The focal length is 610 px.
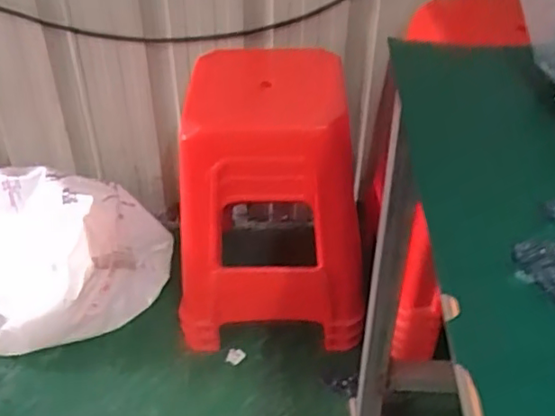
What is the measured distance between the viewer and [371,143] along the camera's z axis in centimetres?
140.3

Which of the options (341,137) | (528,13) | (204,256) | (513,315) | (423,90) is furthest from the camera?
(204,256)

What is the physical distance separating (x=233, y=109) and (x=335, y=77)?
17.7 centimetres

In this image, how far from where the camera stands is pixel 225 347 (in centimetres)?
128.7

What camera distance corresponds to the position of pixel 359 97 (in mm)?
1306

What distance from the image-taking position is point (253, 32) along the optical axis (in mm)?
1299

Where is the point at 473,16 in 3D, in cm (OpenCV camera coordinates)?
(37.6, -36.7, 117.7)

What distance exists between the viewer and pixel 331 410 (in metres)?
1.17

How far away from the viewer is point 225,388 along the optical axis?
1.22m

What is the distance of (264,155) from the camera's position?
3.415 ft

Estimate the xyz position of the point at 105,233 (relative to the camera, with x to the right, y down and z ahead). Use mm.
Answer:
(-360, 54, 1280)

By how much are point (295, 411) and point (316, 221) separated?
37.9 centimetres

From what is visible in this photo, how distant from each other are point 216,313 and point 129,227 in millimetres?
286

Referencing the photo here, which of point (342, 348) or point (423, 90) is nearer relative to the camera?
point (423, 90)

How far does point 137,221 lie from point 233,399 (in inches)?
18.90

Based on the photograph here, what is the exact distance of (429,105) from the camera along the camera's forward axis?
70.7 centimetres

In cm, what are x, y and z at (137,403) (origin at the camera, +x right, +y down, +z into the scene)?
(-27.6, 38.6, 120.2)

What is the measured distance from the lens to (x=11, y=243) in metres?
1.41

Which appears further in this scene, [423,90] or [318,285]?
[318,285]

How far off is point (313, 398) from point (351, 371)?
99mm

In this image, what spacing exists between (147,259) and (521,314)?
1.16 metres

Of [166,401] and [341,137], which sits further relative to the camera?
[166,401]

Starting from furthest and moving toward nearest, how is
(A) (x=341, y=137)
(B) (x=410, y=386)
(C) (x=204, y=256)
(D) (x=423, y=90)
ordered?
1. (C) (x=204, y=256)
2. (B) (x=410, y=386)
3. (A) (x=341, y=137)
4. (D) (x=423, y=90)
